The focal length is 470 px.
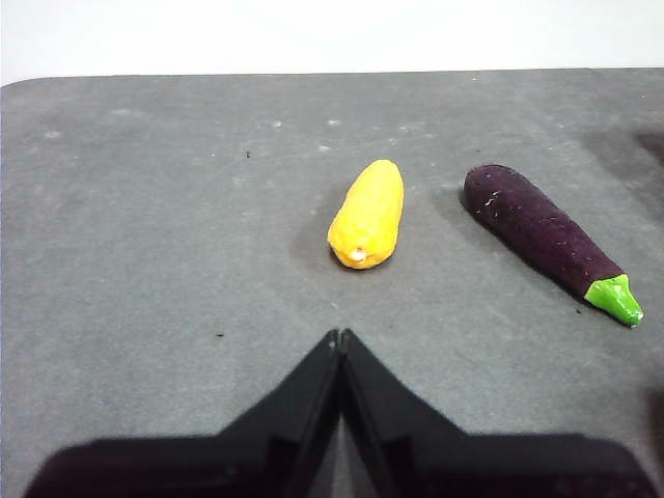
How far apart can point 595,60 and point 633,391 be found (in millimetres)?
629

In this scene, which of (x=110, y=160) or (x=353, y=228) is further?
(x=110, y=160)

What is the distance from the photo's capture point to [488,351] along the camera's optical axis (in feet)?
0.862

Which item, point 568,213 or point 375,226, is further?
point 568,213

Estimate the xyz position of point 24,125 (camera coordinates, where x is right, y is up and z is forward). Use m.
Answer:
(-0.339, 0.134, 0.508)

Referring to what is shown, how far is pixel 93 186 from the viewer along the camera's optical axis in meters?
0.401

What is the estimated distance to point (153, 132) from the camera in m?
0.495

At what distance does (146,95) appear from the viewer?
1.922 ft

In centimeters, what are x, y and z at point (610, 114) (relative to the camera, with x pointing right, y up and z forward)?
(31.9, 16.0, 55.9)

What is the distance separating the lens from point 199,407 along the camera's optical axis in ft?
0.754

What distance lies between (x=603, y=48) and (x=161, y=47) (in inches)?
24.84

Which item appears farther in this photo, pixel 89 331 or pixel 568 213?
pixel 568 213

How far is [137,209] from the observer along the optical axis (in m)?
0.373

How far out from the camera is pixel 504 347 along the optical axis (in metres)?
0.265

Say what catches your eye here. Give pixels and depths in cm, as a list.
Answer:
- corn cob [368,215]: 30.7 cm

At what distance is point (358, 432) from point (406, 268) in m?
0.231

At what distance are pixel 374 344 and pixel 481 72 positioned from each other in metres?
0.557

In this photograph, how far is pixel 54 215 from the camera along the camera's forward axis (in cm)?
36.3
